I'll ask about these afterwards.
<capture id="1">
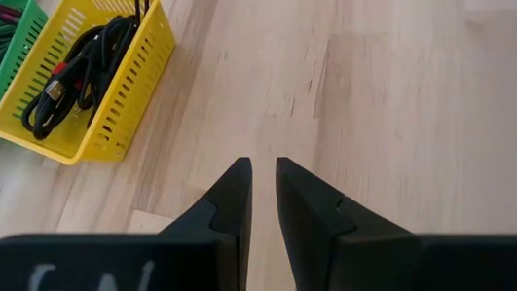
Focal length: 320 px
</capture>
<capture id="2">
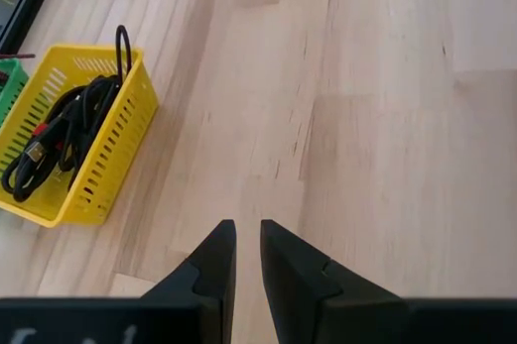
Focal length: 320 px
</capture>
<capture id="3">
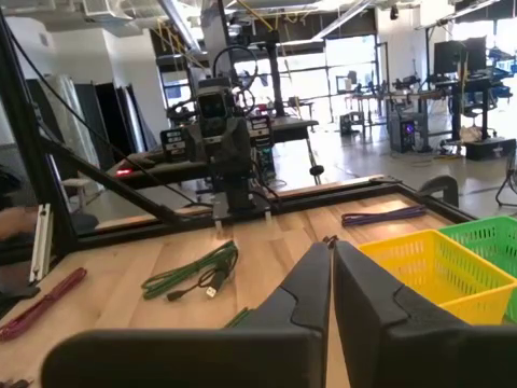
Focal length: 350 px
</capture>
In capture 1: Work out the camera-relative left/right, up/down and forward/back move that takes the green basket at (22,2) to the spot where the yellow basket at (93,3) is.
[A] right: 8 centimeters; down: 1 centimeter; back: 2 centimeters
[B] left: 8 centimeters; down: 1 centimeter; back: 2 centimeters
A
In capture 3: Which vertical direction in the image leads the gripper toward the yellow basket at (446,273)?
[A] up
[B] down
B
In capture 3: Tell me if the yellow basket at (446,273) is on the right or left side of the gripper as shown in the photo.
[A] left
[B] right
B
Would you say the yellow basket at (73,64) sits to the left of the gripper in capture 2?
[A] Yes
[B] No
A
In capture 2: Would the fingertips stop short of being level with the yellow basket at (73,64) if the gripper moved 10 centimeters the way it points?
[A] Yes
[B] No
A
